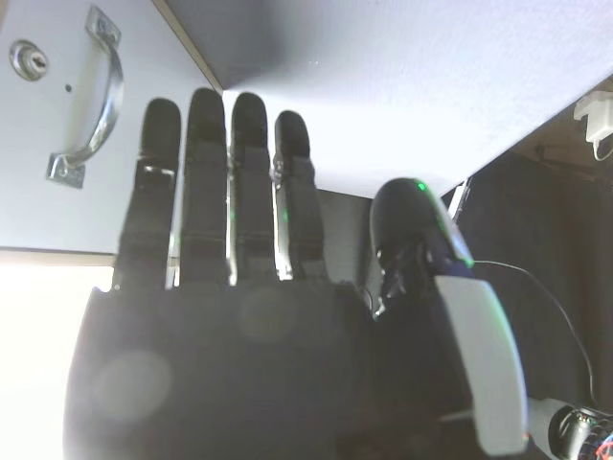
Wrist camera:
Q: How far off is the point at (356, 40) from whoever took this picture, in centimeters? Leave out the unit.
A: 32.3
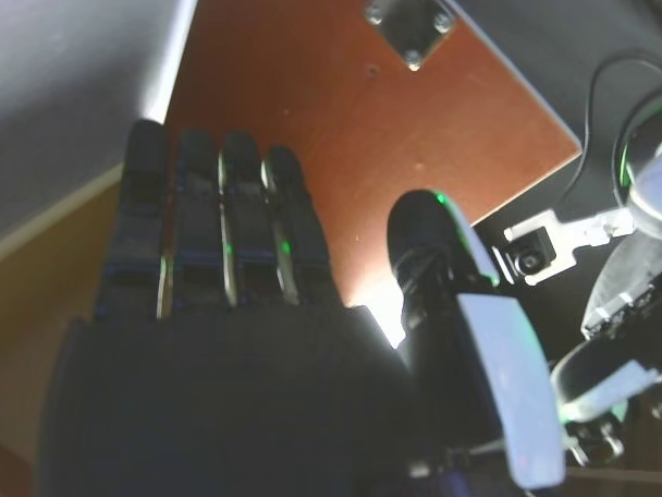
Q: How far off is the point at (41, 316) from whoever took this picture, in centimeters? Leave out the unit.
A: 25.2
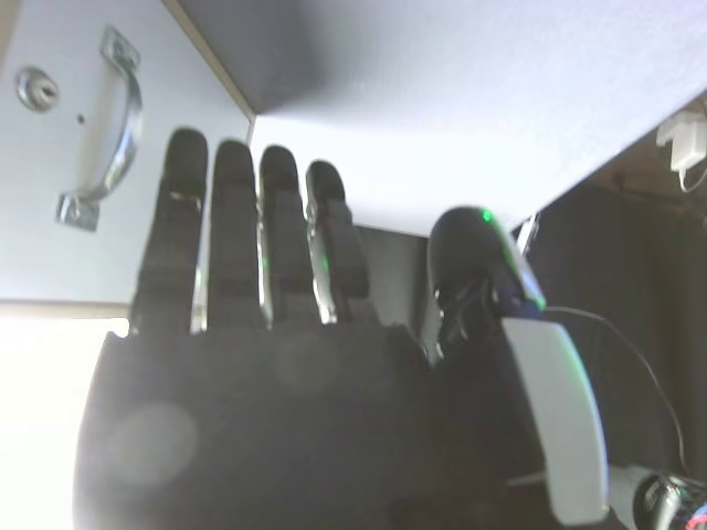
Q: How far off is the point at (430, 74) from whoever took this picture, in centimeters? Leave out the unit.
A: 34.5
